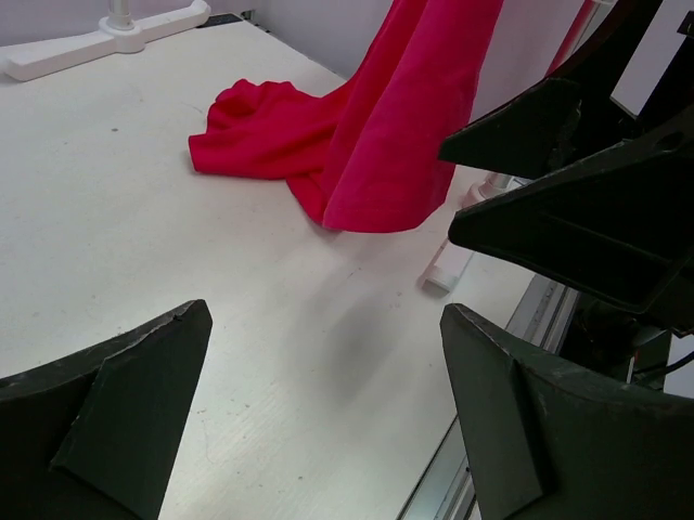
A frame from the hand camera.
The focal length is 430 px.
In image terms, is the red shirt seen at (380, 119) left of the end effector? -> No
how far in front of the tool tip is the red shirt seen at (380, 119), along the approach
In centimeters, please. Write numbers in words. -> Fifteen centimetres
